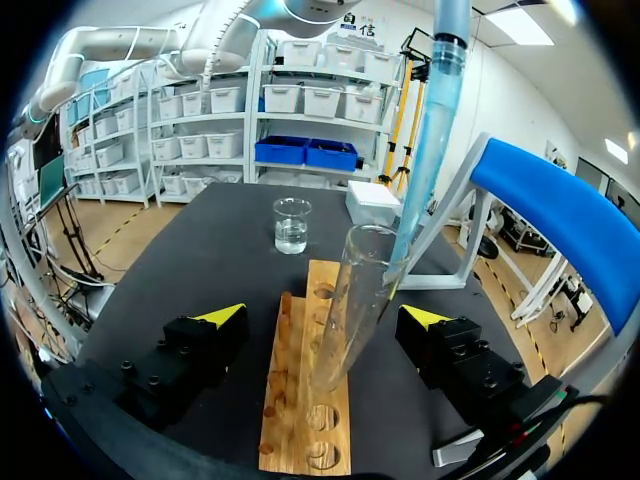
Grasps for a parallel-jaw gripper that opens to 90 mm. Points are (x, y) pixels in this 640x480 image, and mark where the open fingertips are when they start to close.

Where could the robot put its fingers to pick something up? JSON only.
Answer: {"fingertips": [[267, 220], [315, 222]]}

